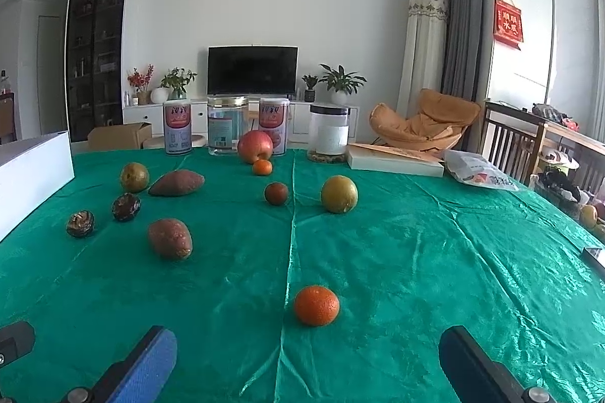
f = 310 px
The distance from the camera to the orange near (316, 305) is 8.8 inches.
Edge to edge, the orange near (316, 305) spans 1.3 inches.
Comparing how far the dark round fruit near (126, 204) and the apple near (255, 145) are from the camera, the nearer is the dark round fruit.
